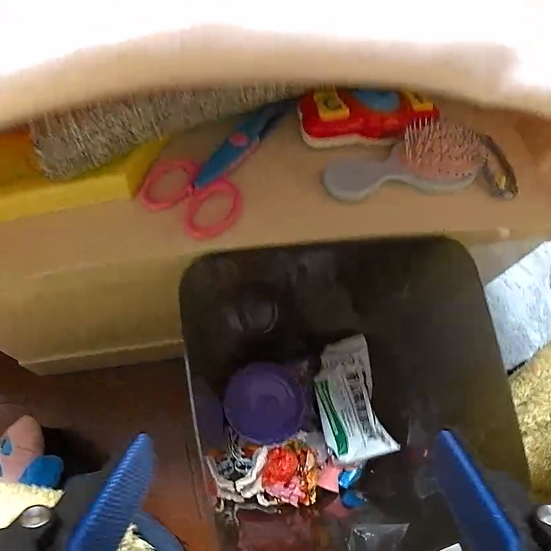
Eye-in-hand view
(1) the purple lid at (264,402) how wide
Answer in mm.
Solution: 78mm
